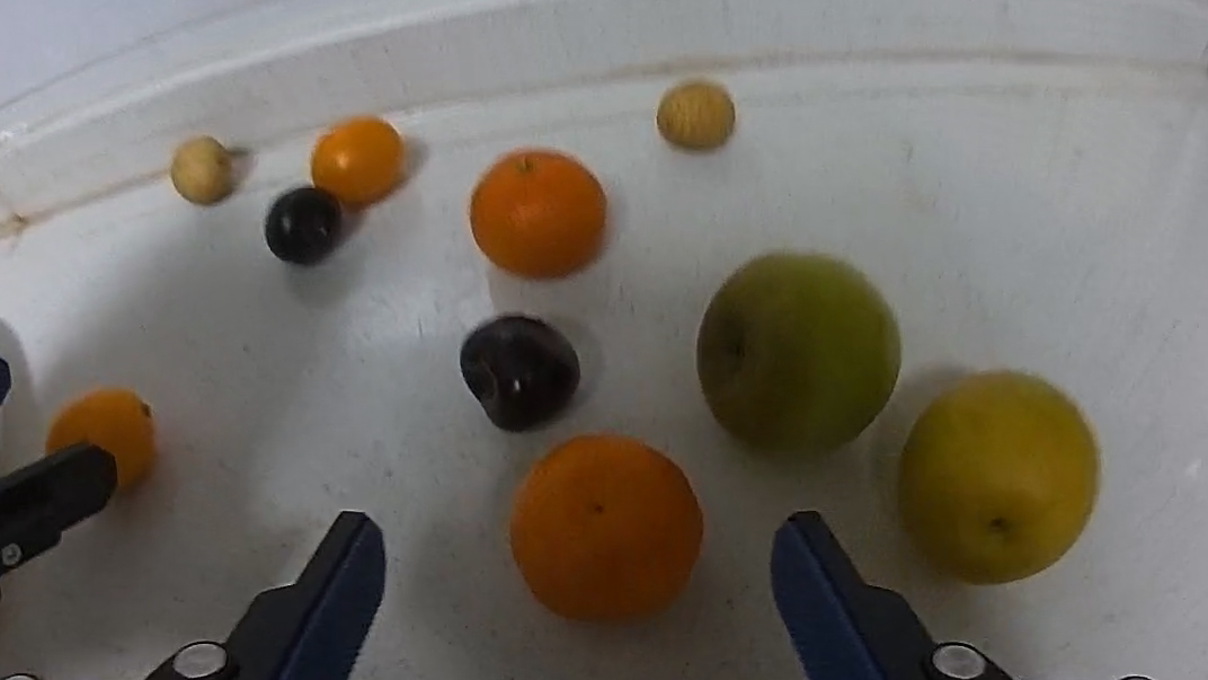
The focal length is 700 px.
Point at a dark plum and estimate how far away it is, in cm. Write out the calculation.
Location: (521, 370)
Endpoints: (487, 320), (555, 417)
Size in pixels = √((555 - 487)² + (417 - 320)²) = 118 px
Physical size ≈ 3.0 cm
Depth = focal length × physical size / size in pixels = 700 × 3.0 / 118 = 17.8 cm
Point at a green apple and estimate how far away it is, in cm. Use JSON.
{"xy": [797, 353], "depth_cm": 14.1}
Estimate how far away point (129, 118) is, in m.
0.25
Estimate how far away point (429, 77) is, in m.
0.27
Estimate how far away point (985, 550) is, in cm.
12.3
